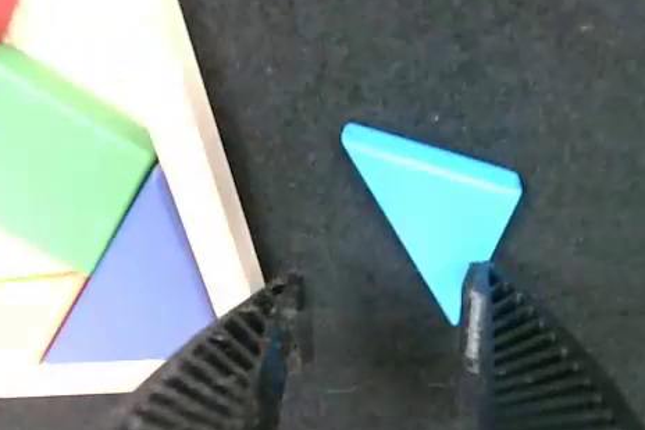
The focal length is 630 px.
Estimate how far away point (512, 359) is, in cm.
10.3
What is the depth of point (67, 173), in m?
0.13
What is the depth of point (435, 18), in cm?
11.7
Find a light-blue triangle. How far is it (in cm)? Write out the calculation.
Position in the image: (438, 192)
Edge pixels: (394, 228), (495, 167)
Span in the image = √((495 − 394)² + (228 − 167)²) = 118 px
Physical span ≈ 2.5 cm
Distance from the camera = focal length × physical span ÷ span in the image = 630 × 2.5 ÷ 118 = 13.3 cm
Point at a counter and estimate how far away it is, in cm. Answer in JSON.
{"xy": [610, 21], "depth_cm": 11.5}
